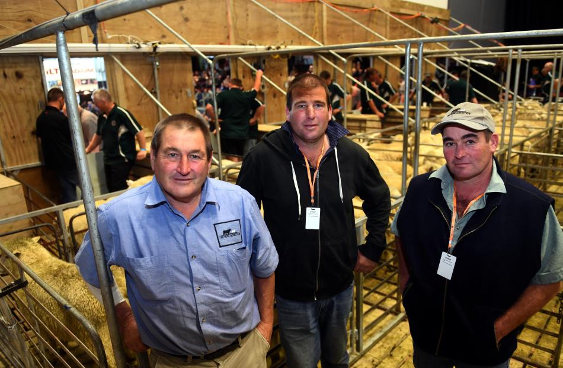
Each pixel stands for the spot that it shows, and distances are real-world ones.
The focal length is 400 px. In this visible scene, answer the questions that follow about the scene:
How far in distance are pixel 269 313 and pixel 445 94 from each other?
10766 millimetres

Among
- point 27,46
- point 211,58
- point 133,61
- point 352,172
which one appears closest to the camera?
point 352,172

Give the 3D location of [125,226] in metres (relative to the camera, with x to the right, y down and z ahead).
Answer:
(-0.58, 0.16, 1.49)

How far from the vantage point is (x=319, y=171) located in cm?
210

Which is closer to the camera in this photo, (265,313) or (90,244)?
(90,244)

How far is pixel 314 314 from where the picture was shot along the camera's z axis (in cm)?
221

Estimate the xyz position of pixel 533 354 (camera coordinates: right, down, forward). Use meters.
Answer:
(2.06, 1.39, 3.27)

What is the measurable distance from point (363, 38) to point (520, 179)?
10.4m

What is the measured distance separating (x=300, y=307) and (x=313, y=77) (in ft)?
4.04

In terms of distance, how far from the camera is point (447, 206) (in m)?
1.77

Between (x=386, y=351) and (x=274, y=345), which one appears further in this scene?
(x=386, y=351)

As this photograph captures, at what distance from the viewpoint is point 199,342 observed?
5.21 feet

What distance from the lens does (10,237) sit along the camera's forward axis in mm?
3746

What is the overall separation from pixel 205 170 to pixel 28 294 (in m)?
1.43

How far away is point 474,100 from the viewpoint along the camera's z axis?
7.30 m

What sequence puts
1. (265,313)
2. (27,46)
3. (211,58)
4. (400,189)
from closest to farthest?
(265,313) → (400,189) → (27,46) → (211,58)

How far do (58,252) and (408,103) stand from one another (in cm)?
350

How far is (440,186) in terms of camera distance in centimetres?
182

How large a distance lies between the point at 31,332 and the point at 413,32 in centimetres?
1338

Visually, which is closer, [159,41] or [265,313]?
[265,313]

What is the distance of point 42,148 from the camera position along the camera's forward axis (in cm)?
557

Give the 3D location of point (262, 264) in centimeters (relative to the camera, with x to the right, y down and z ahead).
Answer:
(-8, 35, 173)

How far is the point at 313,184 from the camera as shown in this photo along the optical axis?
209cm
